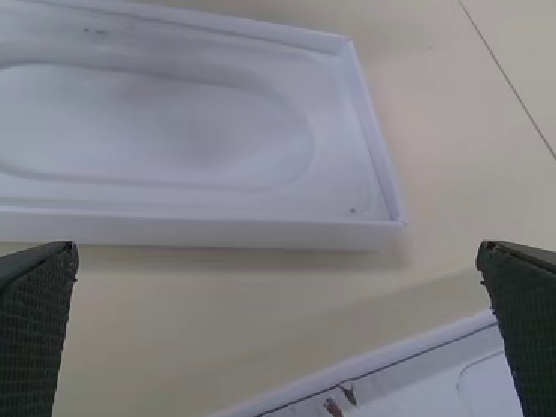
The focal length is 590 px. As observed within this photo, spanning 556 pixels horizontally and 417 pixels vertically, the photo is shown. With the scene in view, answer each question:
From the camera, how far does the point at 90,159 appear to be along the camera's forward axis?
0.642ft

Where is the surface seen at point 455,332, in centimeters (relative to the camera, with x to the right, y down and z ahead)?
(6.1, 4.3, 21.0)

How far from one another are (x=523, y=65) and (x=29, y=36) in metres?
0.246

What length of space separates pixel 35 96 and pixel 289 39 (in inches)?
4.28

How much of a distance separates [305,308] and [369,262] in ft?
0.112

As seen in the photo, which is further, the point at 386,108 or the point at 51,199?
the point at 386,108

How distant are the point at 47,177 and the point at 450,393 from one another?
0.149 meters

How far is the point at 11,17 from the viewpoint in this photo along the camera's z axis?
21.4 centimetres

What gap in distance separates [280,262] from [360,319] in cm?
3.3

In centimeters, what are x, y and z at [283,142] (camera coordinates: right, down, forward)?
(0.2, -2.5, 22.8)

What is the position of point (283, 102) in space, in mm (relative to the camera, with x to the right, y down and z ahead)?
(2, -43, 239)

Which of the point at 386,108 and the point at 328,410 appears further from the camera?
the point at 386,108

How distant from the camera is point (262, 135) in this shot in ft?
0.742

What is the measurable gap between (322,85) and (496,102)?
9.6 cm

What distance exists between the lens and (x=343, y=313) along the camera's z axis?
19.9cm

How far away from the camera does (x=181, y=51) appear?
0.235m

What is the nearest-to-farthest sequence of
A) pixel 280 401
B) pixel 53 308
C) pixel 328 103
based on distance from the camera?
pixel 53 308 < pixel 280 401 < pixel 328 103

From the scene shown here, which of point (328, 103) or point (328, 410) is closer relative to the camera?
point (328, 410)

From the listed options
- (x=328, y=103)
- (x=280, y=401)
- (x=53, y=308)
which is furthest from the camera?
(x=328, y=103)

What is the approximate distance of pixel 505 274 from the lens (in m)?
0.095

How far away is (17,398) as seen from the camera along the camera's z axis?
0.071 metres

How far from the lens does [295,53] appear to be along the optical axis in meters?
0.259

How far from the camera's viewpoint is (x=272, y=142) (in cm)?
22.6
